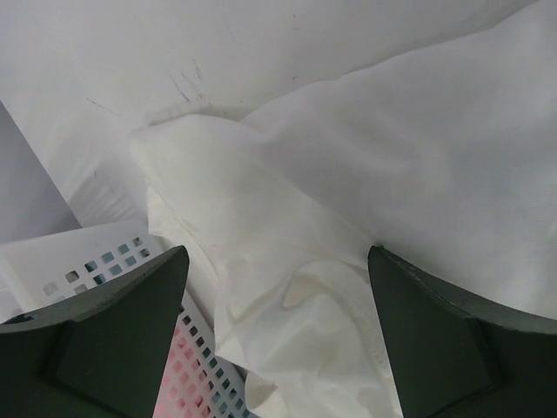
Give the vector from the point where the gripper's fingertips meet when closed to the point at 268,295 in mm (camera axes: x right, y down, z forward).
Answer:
(-5, 28, 43)

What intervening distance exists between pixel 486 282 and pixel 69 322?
14.2 centimetres

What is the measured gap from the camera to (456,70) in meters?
0.111

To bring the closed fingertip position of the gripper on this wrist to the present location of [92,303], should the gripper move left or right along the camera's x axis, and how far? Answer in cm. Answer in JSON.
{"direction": "left", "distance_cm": 4.5}

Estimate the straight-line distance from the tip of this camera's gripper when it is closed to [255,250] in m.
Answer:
0.051

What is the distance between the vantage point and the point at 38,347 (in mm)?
60

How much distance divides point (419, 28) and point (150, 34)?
0.148 metres

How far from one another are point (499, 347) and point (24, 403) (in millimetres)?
86

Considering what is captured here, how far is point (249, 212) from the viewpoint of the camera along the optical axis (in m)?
0.190

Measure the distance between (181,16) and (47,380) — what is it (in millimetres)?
171

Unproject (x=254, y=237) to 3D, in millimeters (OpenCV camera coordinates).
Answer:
(-15, 13, 196)

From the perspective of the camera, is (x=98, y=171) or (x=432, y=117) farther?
(x=98, y=171)

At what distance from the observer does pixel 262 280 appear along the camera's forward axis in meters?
0.196

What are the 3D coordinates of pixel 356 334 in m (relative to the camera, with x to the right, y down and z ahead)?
(0.039, 0.062, 0.176)

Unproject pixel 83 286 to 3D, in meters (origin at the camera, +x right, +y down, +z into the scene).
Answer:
(-0.128, 0.047, 0.221)

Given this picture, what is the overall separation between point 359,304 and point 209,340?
0.524 ft

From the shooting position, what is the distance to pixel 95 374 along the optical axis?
7.8 centimetres

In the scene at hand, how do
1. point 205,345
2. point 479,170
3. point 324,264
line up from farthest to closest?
point 205,345 → point 324,264 → point 479,170

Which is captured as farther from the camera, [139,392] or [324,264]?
[324,264]

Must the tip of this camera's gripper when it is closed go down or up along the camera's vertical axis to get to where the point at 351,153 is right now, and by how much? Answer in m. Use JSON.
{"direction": "up", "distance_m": 0.043}

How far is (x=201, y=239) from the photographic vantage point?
22.8 centimetres

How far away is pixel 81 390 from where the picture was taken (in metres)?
0.073

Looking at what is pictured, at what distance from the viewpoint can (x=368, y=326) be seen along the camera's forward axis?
0.565ft

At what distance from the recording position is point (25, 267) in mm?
195

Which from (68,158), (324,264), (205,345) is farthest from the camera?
(68,158)

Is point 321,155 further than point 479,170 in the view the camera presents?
Yes
